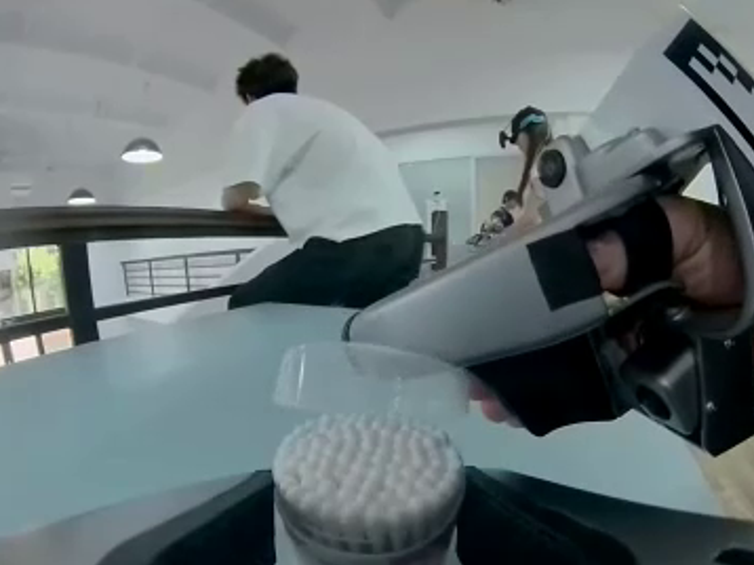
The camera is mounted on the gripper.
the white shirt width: 1.3 feet.
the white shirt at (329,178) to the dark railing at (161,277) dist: 18.8 feet.
